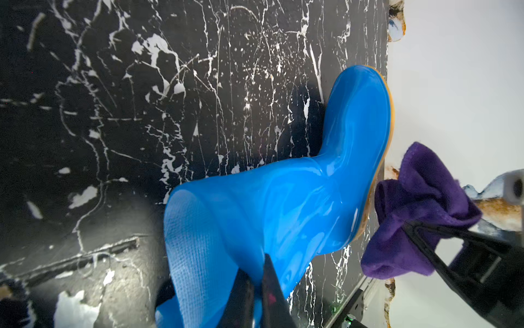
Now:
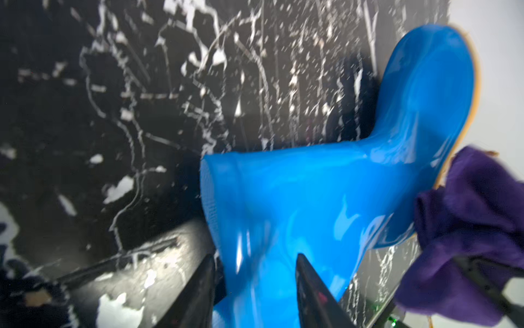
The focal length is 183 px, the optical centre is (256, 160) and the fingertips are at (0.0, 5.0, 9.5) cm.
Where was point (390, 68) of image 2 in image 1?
[332, 98]
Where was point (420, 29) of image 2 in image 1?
[352, 69]
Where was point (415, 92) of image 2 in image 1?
[350, 118]
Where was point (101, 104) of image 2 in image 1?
[72, 126]
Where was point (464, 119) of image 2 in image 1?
[386, 139]
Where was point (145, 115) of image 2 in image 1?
[111, 135]
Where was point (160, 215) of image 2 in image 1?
[120, 219]
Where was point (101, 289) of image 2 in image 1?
[60, 286]
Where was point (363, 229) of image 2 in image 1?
[315, 230]
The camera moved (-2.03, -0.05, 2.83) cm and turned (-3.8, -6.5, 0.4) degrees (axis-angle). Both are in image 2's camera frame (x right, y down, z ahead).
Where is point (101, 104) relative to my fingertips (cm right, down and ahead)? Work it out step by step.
In image 1: (72, 126)
Lens distortion: small, but non-square pixels can throw off triangulation
Depth by eye ≈ 8.6 cm
Right of the camera = (x - centre x) × depth / focal length = (101 - 256) × 8.6 / 183 = -7.3 cm
Down from the camera = (y - centre y) × depth / focal length = (104 - 160) × 8.6 / 183 = -2.6 cm
From the fingertips = (right, down, depth) - fingertips = (-7.3, -2.6, 8.6) - (0.0, 5.0, 9.5) = (-7.3, -7.6, -0.9) cm
Between the fingers? no
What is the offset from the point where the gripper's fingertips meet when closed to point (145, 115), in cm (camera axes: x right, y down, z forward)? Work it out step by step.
In image 1: (111, 135)
Lens distortion: small, but non-square pixels can throw off triangulation
Depth by eye ≈ 9.6 cm
Right of the camera ≈ -5.8 cm
Down from the camera ≈ -2.2 cm
From the fingertips = (right, down, depth) - fingertips = (-5.8, -2.2, 9.6) - (0.0, 5.0, 9.5) = (-5.8, -7.2, 0.1) cm
Between the fingers? no
